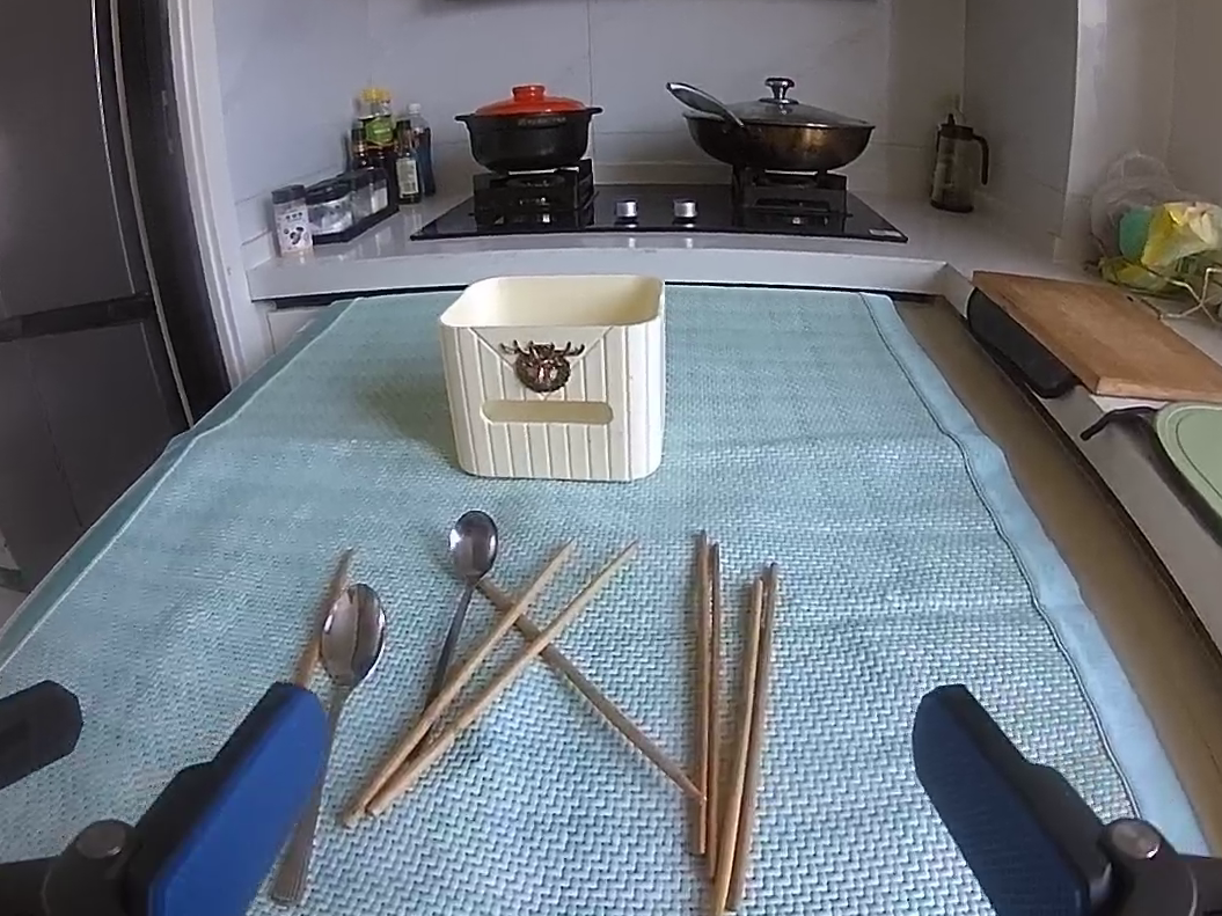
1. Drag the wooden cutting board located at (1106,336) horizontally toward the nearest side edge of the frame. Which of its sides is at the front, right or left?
right
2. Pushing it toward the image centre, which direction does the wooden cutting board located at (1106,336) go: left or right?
left
